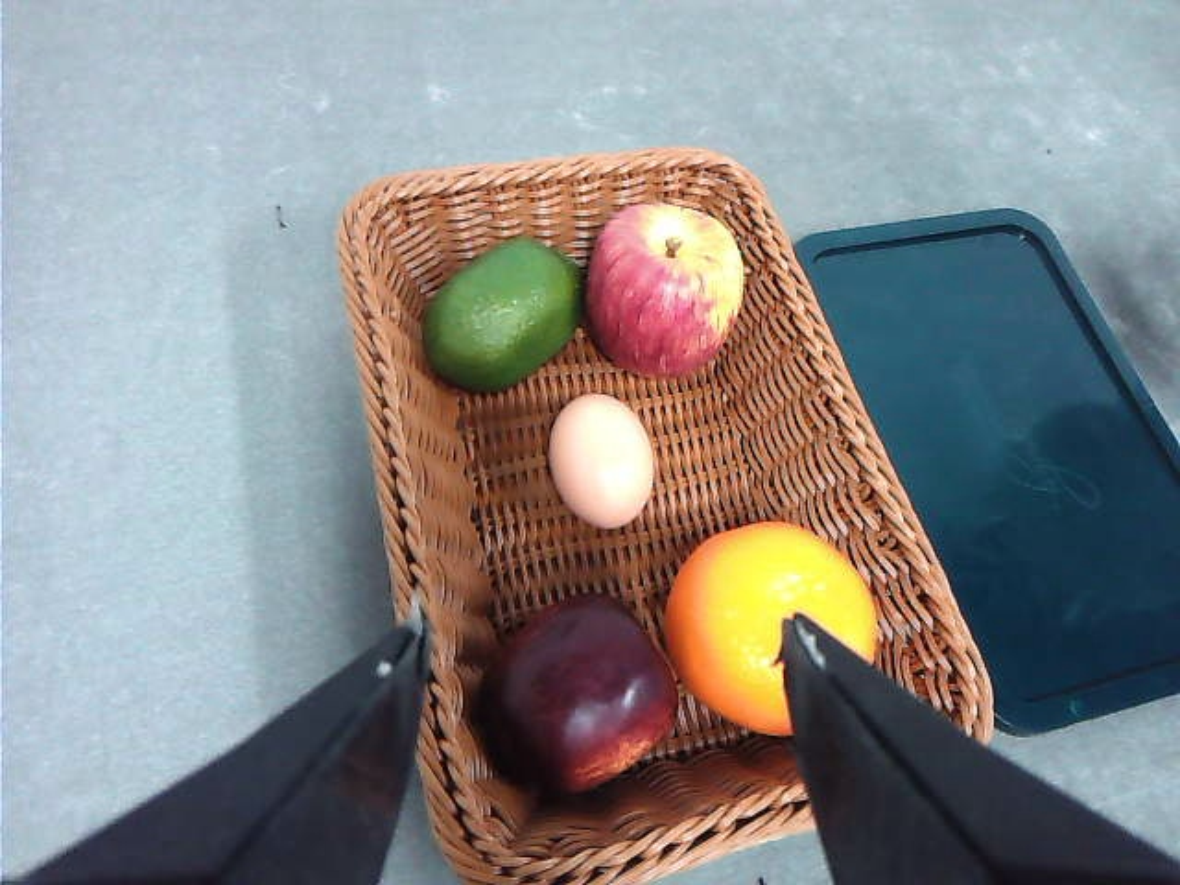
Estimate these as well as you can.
Q1. Which has the lower depth value, the dark red apple at (576, 692) or the green avocado at (502, 312)?
A1. In the comparison between the dark red apple at (576, 692) and the green avocado at (502, 312), the closer to the camera is the dark red apple.

Q2. the green avocado at (502, 312), width
A2. To grasp the green avocado at (502, 312), the gripper must open about 2.1 inches.

Q3. How wide do my fingers need to spread to hold the egg at (603, 460)?
A3. A grasp on the egg at (603, 460) requires a jaw opening of about 1.7 inches.

Q4. In the real world, how wide is the red-yellow apple at (666, 288)?
A4. The real width of the red-yellow apple at (666, 288) is roughly 2.7 inches.

Q5. The length of the green avocado at (502, 312) is what?
A5. At full length, the green avocado at (502, 312) measures close to 3.1 inches.

